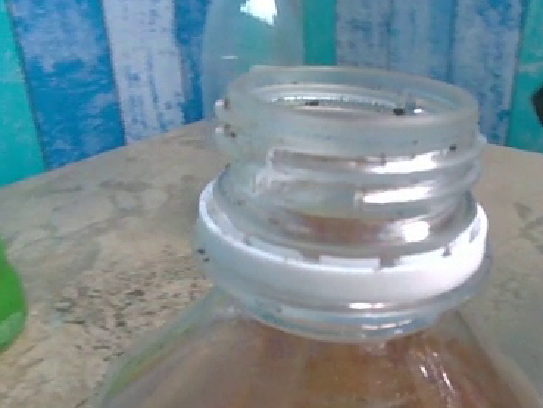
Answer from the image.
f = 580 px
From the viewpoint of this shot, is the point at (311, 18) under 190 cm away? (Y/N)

Y

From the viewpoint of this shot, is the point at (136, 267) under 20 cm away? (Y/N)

N

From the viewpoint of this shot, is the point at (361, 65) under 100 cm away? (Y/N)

Y

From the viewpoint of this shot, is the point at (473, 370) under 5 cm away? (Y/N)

N

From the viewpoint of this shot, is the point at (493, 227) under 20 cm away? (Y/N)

N

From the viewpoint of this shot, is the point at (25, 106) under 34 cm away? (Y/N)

N

